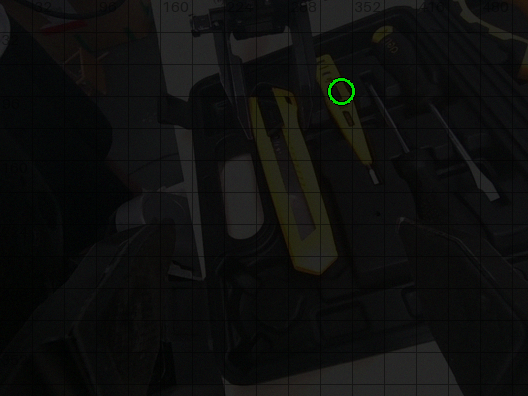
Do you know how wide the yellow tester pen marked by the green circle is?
Approximately 16 millimetres.
